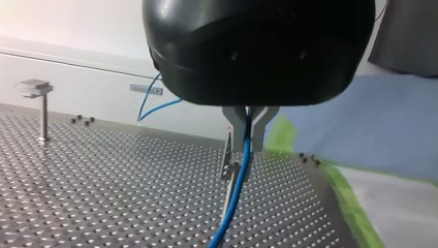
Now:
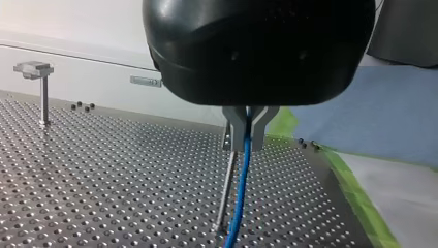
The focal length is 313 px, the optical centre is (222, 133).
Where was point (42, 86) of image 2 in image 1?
[42, 104]
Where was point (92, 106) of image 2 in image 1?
[92, 120]
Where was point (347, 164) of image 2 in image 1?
[347, 181]
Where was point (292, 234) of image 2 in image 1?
out of view
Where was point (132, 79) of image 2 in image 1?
[132, 86]
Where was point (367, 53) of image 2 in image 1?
[369, 59]
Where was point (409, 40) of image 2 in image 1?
[411, 50]
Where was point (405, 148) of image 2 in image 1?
[406, 161]
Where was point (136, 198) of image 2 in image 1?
[134, 224]
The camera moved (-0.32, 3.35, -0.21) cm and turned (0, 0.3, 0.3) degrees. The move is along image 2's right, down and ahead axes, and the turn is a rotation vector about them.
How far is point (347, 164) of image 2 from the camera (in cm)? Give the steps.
Same point in image 1: (347, 181)
Lens distortion: small
Without the rotation = (347, 181) rotated by (0, -0.3, -0.3) degrees = (345, 180)
Shift in y = 180 - 164 = 16 px
Pixels from centre = 180 - 133 = 47 px
Depth = (focal length · move down - pixels from centre · move ahead) / shift = (313 · 3.35 - 47 · (-0.21)) / 16 = (1048.55 - (-9.87)) / 16 = 1058.42 / 16 = 66.2 cm
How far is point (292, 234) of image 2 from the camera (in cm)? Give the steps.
Same point in image 1: out of view, so can't triangulate
Estimated depth ≈ 40.0 cm
